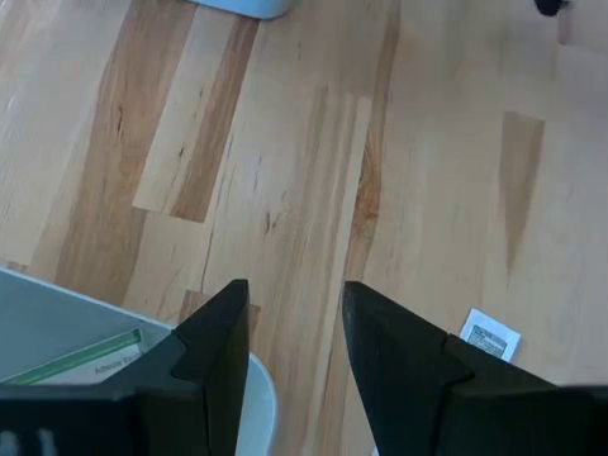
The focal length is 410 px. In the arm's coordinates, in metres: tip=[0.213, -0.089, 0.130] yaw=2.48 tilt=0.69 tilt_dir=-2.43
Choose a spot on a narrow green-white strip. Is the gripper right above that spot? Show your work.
Narrow green-white strip: at (65, 365)
Going straight down, the gripper lands at: (247, 337)
Offset right in the picture ≈ -0.095 m
Offset up in the picture ≈ -0.016 m
Picture right, in the arm's axes = (cos(yaw), sin(yaw)) = (cos(2.48), sin(2.48)) = (-0.789, 0.614)
Picture up, in the arm's axes = (-sin(yaw), cos(yaw)) = (-0.614, -0.789)
Move = offset right × picture right + offset up × picture up = -0.095 × (-0.789, 0.614) + (-0.016) × (-0.614, -0.789) = (0.085, -0.046) m
Target = tip + move = (0.213, -0.089) + (0.085, -0.046) = (0.298, -0.135) m
Distance to move = √(0.085² + (-0.046)²) = 0.097 m
Lined up (within 0.02 m)? 0.097 ≥ 0.02, so no
